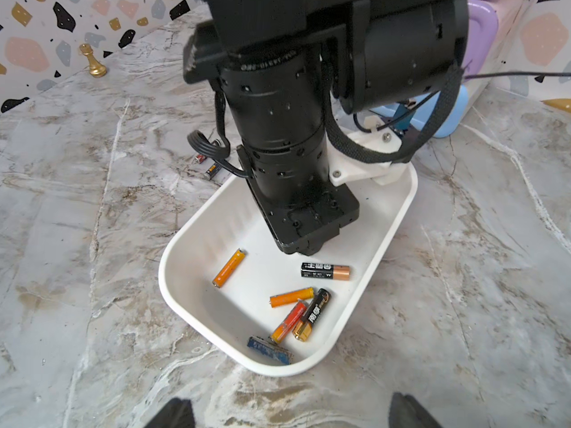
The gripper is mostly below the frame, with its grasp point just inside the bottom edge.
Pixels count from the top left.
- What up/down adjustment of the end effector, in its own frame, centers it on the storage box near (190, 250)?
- 5 cm down.
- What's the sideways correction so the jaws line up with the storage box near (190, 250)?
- 10 cm left.
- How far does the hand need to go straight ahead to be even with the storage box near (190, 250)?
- 19 cm.
